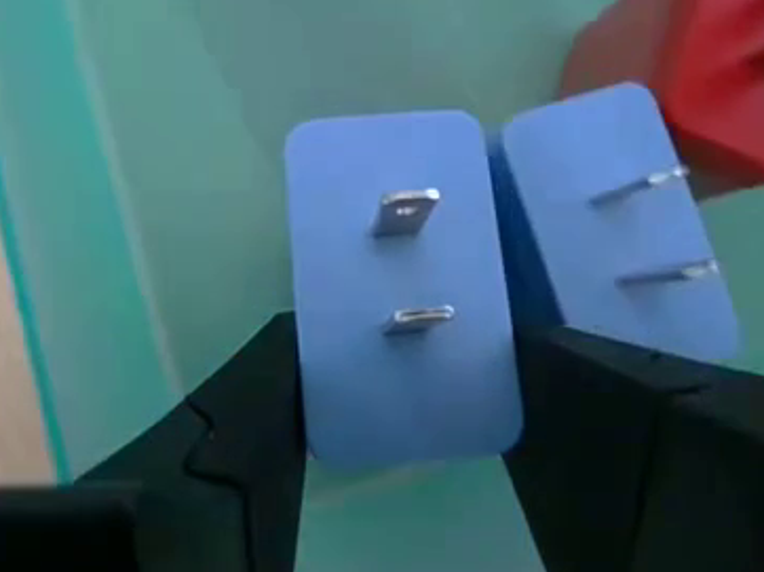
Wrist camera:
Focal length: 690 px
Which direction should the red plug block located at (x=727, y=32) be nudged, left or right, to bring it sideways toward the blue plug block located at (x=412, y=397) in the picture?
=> left
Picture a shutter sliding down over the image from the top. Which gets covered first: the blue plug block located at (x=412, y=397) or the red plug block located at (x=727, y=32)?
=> the red plug block
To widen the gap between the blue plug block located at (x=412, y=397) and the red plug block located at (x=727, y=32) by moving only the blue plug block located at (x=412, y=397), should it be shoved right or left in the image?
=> left
